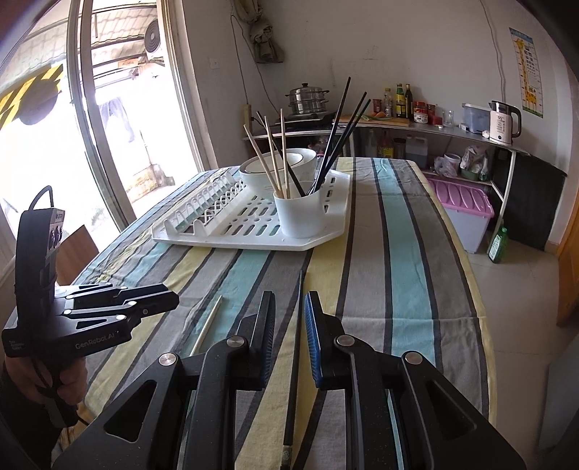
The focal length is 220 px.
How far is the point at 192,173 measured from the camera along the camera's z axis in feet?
4.619

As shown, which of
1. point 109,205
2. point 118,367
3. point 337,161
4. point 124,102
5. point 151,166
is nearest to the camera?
point 118,367

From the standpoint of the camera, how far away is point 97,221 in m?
0.846

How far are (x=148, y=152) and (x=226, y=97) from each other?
2358 mm

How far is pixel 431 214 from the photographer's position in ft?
1.047

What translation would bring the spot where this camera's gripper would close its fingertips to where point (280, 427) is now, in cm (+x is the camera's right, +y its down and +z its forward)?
(-0.7, 11.0, 0.2)

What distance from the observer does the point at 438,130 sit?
885 millimetres

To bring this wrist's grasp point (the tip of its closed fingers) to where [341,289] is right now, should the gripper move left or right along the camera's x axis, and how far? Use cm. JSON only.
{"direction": "right", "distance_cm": 5.9}

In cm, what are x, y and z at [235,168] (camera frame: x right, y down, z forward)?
(-17.8, -25.1, 71.1)

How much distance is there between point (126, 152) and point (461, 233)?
3.385 metres

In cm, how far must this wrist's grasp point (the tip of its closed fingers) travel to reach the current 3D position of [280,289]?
12.8

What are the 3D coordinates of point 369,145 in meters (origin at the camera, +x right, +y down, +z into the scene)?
(0.562, -0.667, 1.356)

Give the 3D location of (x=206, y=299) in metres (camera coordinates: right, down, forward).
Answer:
(-0.101, 0.071, 0.259)

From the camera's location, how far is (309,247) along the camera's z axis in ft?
0.936

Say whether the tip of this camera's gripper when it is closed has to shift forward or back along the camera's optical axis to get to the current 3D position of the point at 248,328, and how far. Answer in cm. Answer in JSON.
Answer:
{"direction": "back", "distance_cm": 3.7}

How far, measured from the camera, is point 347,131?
10.08 inches

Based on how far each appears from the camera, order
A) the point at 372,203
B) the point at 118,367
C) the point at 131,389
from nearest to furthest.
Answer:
the point at 131,389
the point at 118,367
the point at 372,203

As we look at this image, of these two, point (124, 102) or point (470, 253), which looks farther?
point (124, 102)

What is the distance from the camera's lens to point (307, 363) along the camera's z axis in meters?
0.177

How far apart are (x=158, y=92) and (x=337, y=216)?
3.068 metres

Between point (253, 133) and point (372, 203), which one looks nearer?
point (372, 203)

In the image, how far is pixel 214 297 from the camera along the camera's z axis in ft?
0.851

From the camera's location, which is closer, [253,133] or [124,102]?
[253,133]

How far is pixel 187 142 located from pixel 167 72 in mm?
534

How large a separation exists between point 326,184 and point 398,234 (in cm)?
20.9

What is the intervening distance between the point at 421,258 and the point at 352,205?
16.8 centimetres

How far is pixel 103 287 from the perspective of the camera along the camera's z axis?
0.547 ft
